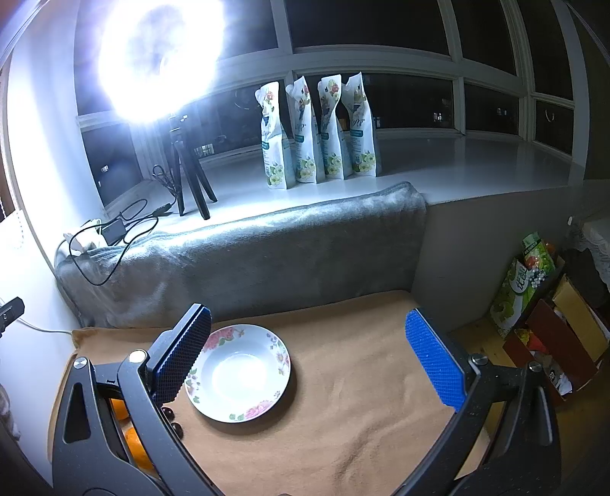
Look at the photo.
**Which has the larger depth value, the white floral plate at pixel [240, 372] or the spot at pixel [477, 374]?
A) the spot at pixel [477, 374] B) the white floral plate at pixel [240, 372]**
B

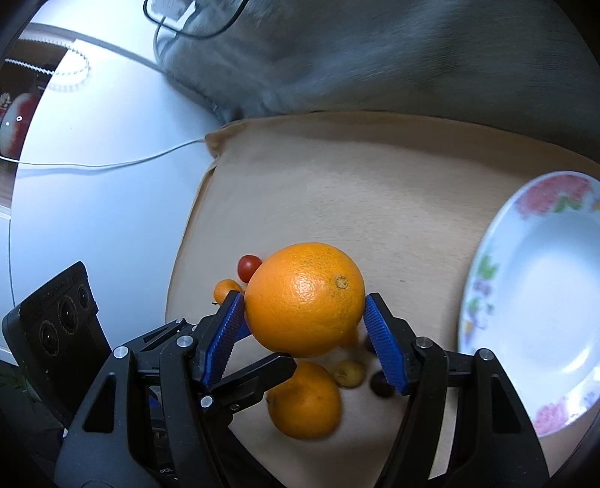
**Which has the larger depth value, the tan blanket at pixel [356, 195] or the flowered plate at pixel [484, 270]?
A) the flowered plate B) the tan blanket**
B

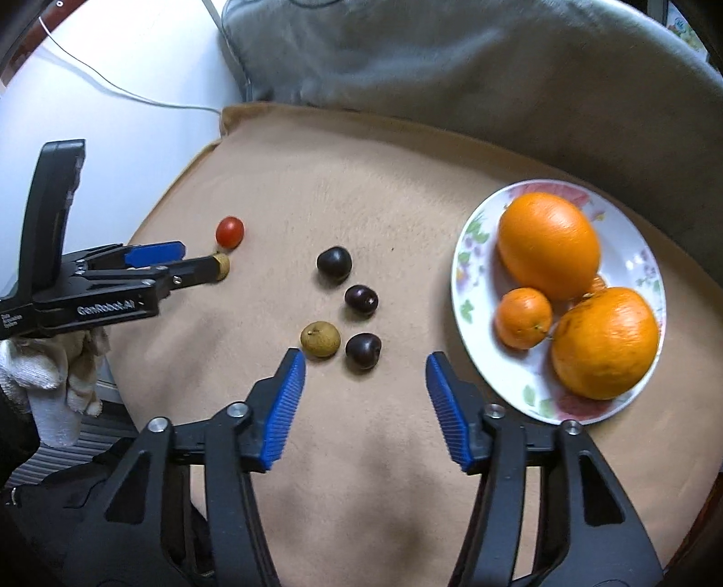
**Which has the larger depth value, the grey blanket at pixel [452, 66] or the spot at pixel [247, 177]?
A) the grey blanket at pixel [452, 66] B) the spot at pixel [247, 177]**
B

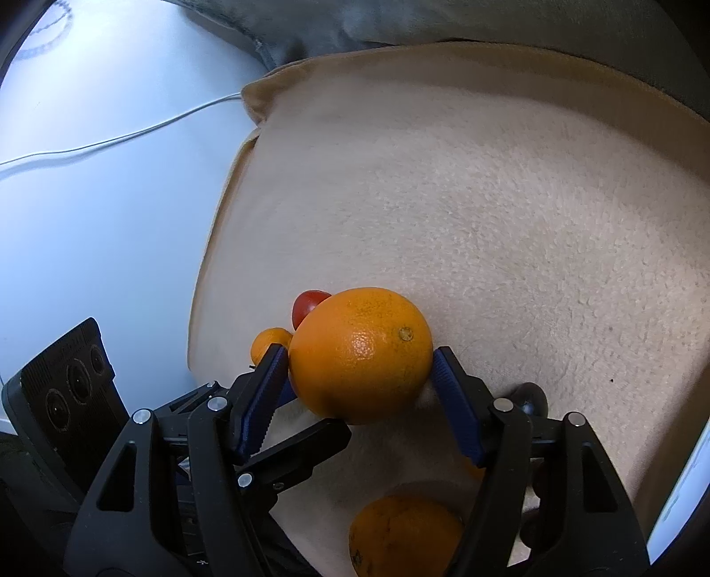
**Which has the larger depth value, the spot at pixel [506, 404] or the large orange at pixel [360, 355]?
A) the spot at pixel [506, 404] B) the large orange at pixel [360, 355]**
B

